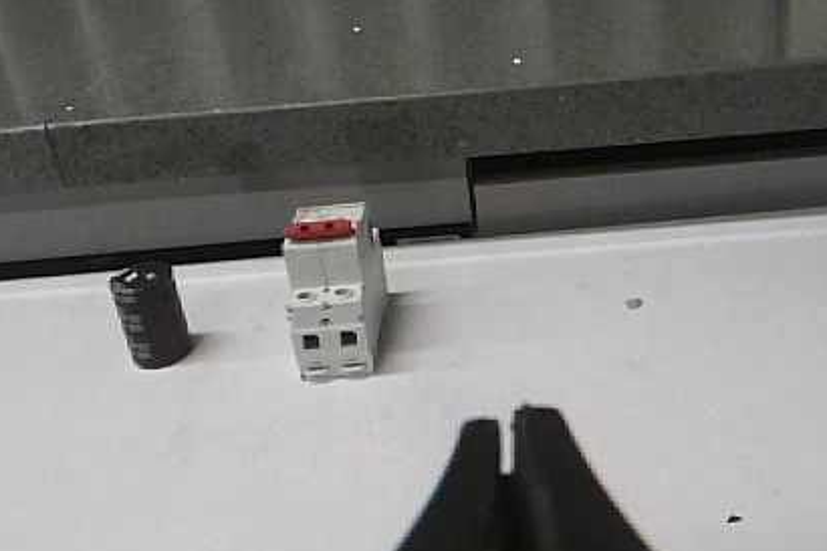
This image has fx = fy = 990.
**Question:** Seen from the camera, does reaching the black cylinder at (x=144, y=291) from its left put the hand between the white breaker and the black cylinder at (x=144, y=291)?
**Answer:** no

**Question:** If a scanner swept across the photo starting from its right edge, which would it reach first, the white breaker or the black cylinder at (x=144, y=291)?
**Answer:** the white breaker

